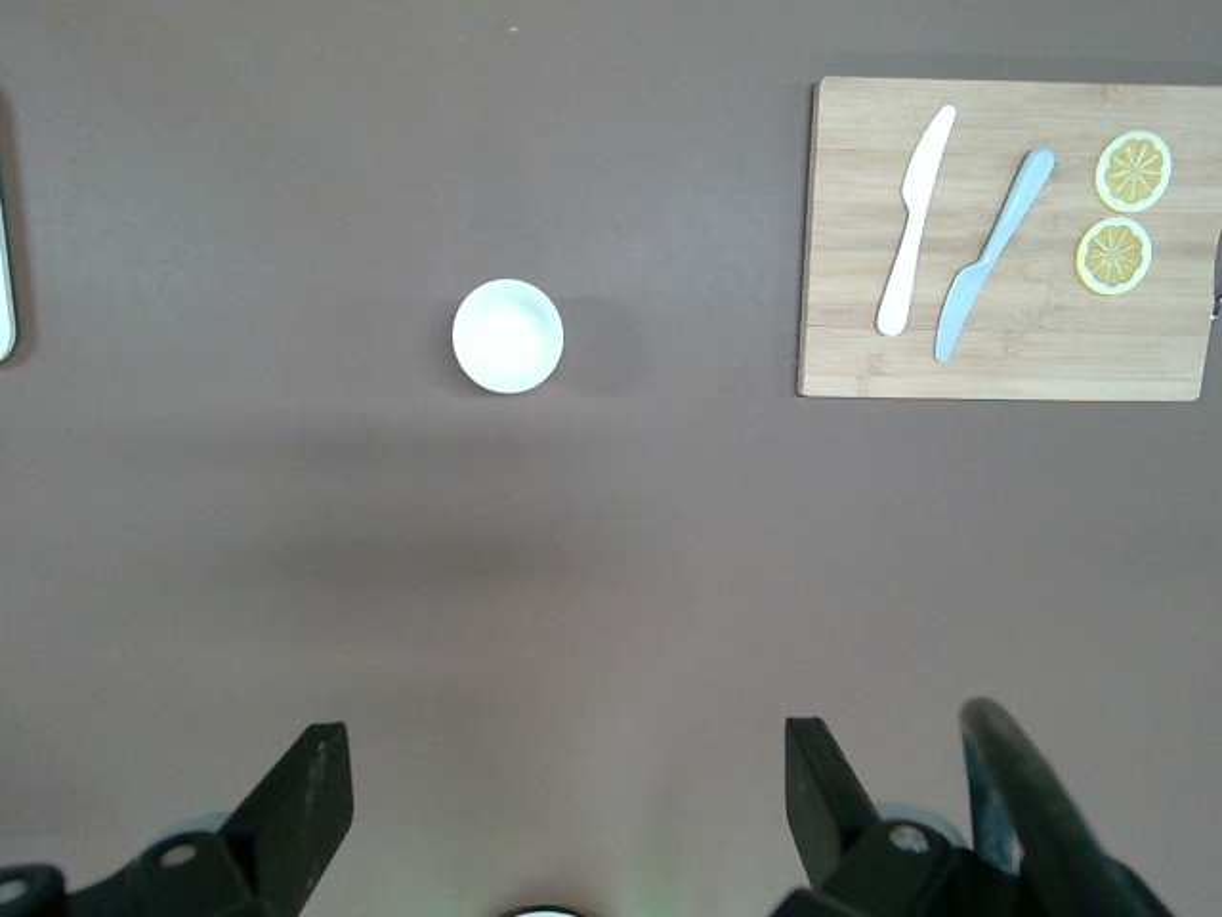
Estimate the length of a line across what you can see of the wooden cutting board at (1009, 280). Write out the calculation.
Actual size ≈ 23.6 cm
Opposite edges: (1007, 398), (1015, 84)
Size in the image = √((1015 − 1007)² + (398 − 84)²) = 314 px
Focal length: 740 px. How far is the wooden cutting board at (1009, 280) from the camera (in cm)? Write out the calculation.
Distance = focal length × actual size ÷ size in the image = 740 × 23.6 ÷ 314 = 55.6 cm
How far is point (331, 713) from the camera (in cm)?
63.6
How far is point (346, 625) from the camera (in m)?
0.622
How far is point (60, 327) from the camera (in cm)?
57.2
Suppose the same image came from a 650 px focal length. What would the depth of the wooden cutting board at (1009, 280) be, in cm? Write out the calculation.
Distance = focal length × actual size ÷ size in the image = 650 × 23.6 ÷ 314 = 48.9 cm
